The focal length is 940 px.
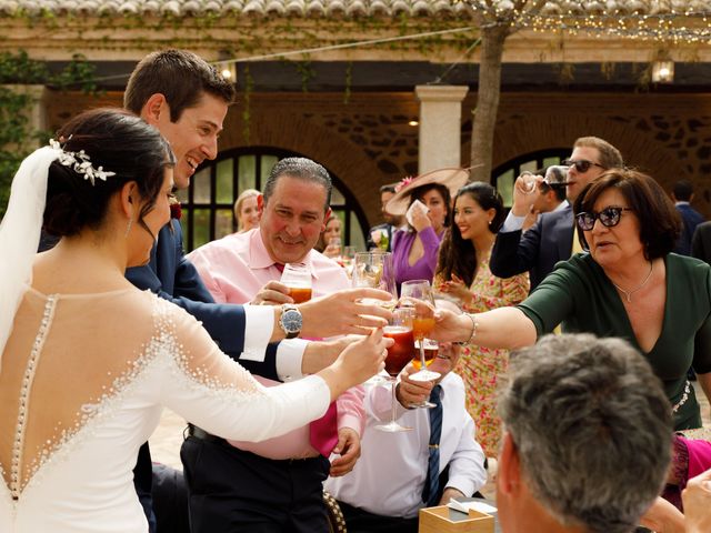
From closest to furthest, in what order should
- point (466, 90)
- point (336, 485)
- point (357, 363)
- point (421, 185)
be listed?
point (357, 363) < point (336, 485) < point (421, 185) < point (466, 90)

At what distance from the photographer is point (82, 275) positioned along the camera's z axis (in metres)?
1.91

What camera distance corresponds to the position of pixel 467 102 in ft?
45.8

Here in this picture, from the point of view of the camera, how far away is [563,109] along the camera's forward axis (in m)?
14.1

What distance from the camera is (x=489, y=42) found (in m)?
9.42

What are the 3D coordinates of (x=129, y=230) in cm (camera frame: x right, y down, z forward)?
(-48, -8, 200)

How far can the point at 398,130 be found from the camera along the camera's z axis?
1427 centimetres

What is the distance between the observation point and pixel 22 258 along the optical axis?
1.94 meters

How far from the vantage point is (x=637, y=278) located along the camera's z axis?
122 inches

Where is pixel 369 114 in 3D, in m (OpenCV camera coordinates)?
(0.21, -2.30, 14.30)

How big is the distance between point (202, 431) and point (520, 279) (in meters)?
3.28

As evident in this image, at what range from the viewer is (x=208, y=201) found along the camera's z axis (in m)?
14.8

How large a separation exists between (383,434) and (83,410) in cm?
201

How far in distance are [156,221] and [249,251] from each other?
1069mm

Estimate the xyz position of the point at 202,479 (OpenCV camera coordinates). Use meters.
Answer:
(-0.45, 0.62, 2.76)

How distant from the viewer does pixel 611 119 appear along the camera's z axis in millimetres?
14109

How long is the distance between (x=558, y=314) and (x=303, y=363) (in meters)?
0.90

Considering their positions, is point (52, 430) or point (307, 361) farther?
point (307, 361)

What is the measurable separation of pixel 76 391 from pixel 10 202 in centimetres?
45

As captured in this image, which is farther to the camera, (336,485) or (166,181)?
(336,485)

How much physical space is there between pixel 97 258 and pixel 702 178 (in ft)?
44.2

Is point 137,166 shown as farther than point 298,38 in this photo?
No

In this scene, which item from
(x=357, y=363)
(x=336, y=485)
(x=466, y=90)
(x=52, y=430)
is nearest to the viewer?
(x=52, y=430)
